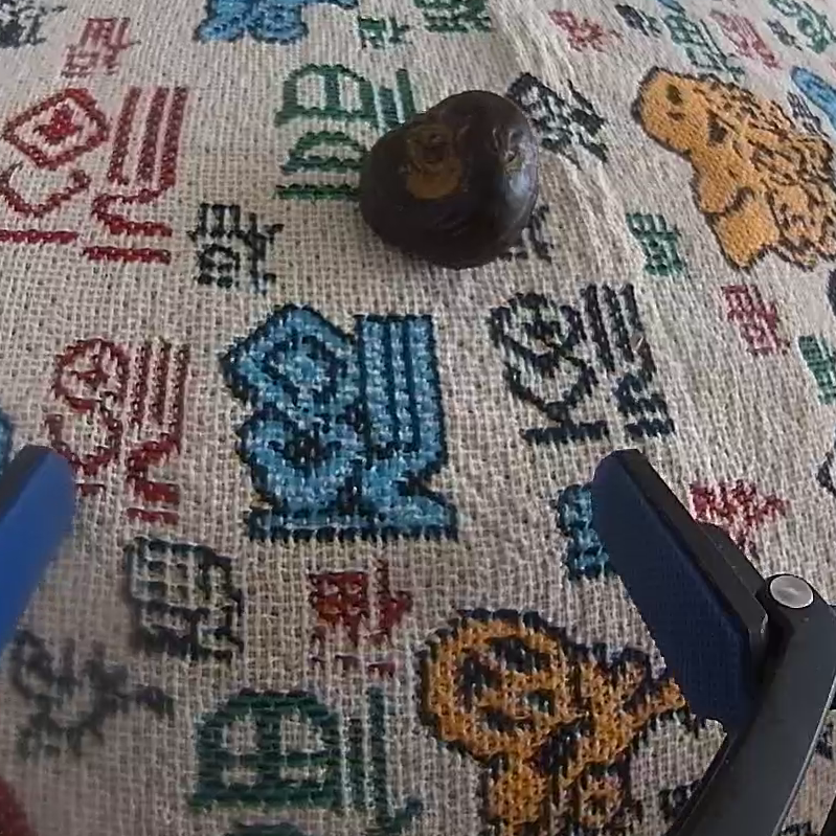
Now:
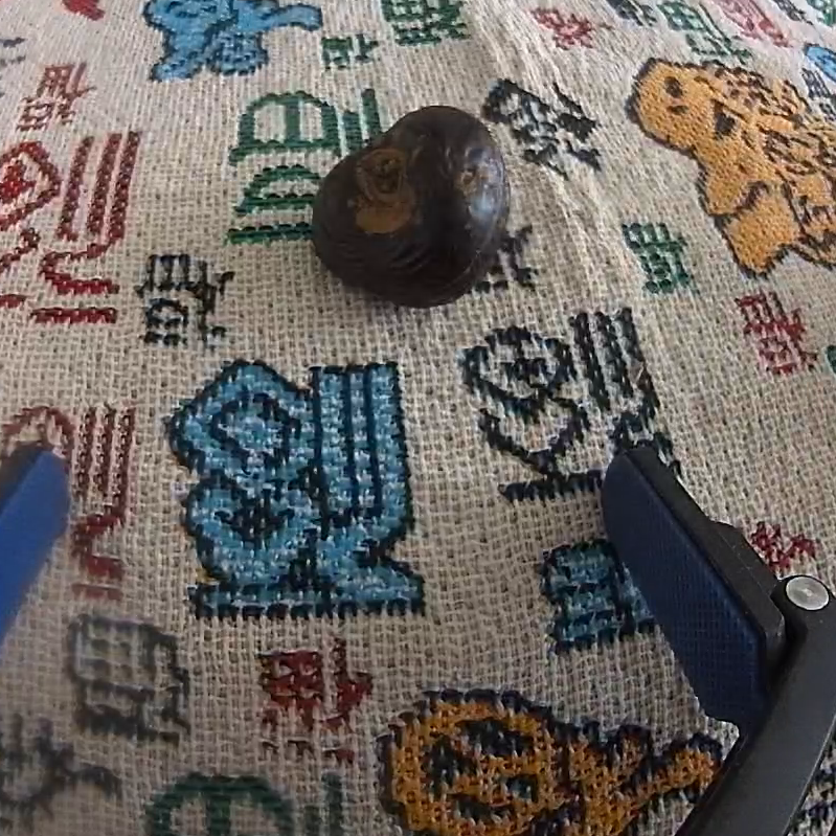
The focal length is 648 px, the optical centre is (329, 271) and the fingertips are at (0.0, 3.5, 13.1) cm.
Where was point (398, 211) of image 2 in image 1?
[445, 180]
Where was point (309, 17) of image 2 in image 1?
out of view
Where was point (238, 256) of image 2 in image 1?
[286, 211]
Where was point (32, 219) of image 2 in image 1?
[82, 161]
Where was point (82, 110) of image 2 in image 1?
[127, 62]
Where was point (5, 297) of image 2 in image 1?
[57, 234]
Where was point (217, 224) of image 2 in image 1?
[265, 180]
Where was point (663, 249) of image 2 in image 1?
[661, 238]
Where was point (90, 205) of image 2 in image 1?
[140, 153]
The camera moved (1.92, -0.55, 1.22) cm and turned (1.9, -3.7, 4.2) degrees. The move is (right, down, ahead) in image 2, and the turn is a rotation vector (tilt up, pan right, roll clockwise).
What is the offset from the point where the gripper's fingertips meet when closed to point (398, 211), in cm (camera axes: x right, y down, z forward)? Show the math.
Same point in image 1: (445, 180)
Lens distortion: small
Corrected for the turn = (445, 180) rotated by (-1.9, 3.7, -4.2) degrees = (482, 191)
Disparity in x = 482 − 398 = 84 px
Pixels from centre = 482 − 329 = 153 px
Depth = (focal length × move right − pixels from centre × move ahead) ÷ disparity = (648 × 1.92 − 153 × 1.22) ÷ 84 = (1244.16 − 186.66) ÷ 84 = 1057.5 ÷ 84 = 12.6 cm
Right of the camera = (x − centre x) × depth ÷ focal length = (398 − 329) × 12.6 ÷ 648 = 1.3 cm
Down from the camera = (y − centre y) × depth ÷ focal length = (211 − 271) × 12.6 ÷ 648 = -1.2 cm
Offset = (right, down, depth) − fingertips = (1.3, -1.2, 12.6) − (0.0, 3.5, 13.1) = (1.3, -4.7, -0.5) cm
Would closing now pinch that exact spot? no
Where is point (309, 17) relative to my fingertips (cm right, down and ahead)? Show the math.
Same point in image 1: out of view, so can't triangulate
Depth ≈ 20.0 cm
Right of the camera ≈ -0.7 cm
Down from the camera ≈ -8.3 cm
Offset = (right, down, depth) − fingertips = (-0.7, -8.3, 20.0) − (0.0, 3.5, 13.1) = (-0.7, -11.8, 6.9) cm
Would closing now pinch that exact spot? no
